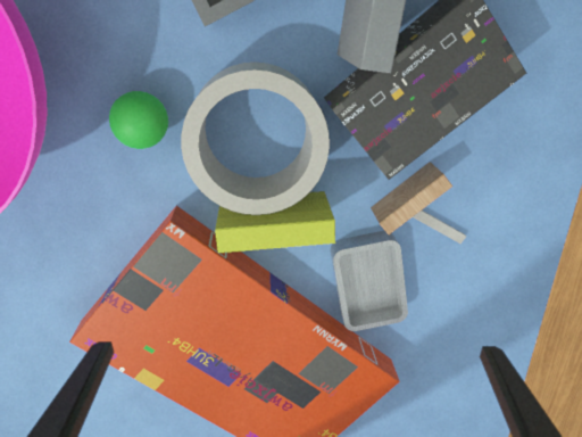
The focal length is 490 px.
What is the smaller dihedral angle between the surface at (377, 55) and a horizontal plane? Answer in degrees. 0
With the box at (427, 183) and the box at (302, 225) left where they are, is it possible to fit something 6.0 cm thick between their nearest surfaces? Nope
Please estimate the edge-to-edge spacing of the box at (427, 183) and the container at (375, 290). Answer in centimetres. 1.2
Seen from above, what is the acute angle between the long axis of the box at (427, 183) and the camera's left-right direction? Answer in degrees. 40
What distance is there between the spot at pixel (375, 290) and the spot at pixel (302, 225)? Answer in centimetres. 12.5
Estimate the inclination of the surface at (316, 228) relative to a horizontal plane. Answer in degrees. 2
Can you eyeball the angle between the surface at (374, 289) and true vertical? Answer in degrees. 90
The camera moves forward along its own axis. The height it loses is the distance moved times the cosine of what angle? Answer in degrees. 24
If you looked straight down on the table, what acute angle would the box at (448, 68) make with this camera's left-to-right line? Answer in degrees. 40
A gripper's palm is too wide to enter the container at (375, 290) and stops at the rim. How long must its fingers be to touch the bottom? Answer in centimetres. 1.4
